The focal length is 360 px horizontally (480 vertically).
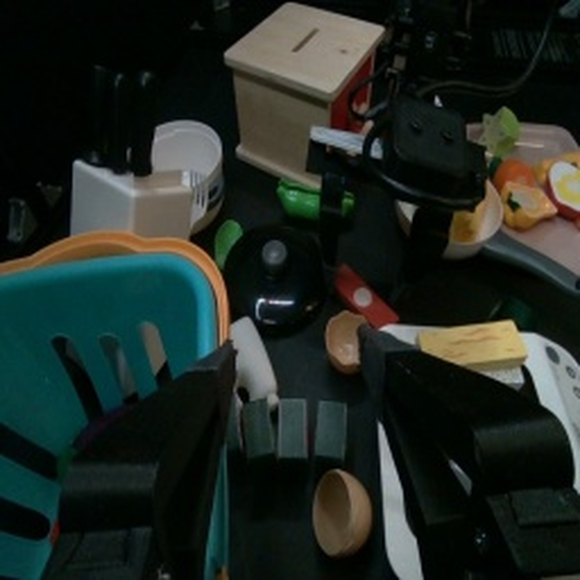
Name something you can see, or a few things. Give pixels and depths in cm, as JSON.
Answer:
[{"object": "teal basket", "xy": [91, 340], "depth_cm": 25.2}, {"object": "wooden box", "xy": [306, 69], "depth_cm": 40.9}]

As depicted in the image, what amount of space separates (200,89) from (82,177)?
1.309 feet

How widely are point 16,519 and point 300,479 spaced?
0.651ft

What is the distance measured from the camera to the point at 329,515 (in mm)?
261

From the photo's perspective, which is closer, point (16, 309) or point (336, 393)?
point (16, 309)

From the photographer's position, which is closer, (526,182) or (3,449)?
(3,449)

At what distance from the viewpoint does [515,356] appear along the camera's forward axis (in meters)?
0.269

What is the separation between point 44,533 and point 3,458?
0.051m

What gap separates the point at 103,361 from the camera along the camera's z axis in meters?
0.264

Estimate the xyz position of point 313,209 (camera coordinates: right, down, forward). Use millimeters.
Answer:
(27, -75, 425)

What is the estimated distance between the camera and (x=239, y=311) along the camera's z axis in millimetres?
358

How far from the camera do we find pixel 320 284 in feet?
1.242

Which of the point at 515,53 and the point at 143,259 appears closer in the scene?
the point at 143,259

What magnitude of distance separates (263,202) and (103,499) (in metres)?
0.408

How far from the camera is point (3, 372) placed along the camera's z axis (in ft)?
0.771

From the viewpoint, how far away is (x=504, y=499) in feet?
0.232

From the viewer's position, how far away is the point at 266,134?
468mm

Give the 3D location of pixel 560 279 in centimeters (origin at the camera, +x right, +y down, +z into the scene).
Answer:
(26.9, -1.0, 35.1)
